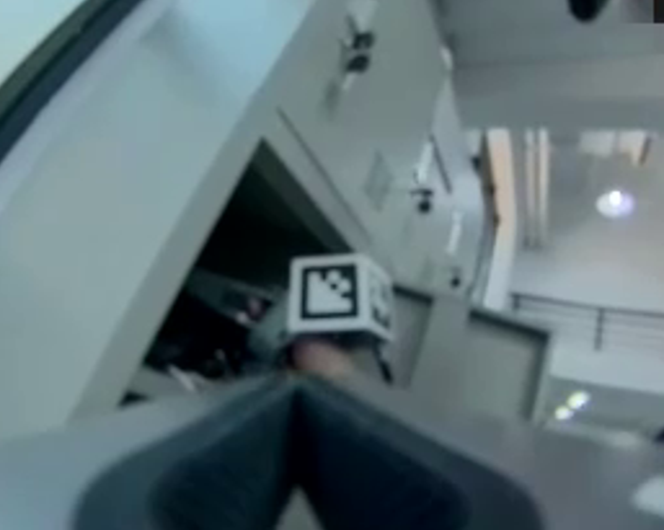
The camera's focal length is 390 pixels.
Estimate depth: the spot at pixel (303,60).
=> 324 millimetres.
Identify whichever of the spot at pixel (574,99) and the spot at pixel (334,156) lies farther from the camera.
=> The spot at pixel (574,99).
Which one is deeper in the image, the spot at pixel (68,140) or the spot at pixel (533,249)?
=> The spot at pixel (533,249).
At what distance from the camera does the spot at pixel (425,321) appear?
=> 472 millimetres.
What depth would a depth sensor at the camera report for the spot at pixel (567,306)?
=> 5757 millimetres.
